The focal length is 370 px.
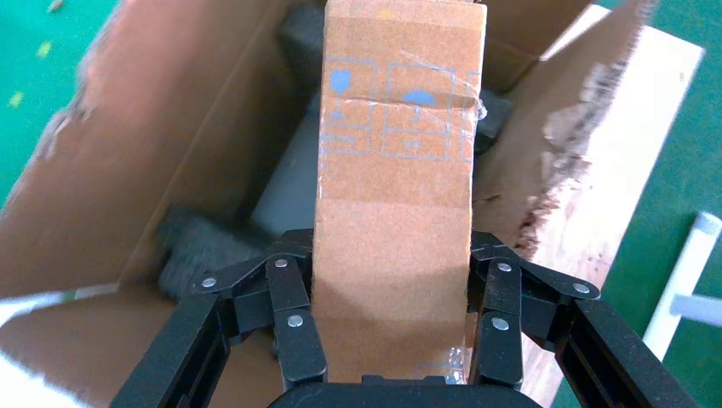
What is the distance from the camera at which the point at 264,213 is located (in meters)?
0.439

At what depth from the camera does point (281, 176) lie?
44.2 cm

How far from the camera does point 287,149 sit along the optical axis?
1.455 feet

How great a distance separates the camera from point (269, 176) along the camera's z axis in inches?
17.28

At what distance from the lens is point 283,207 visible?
44.0 cm

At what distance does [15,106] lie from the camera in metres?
0.453

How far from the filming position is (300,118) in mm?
440

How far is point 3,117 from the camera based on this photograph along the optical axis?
1.482 feet

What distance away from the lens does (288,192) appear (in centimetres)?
44.1
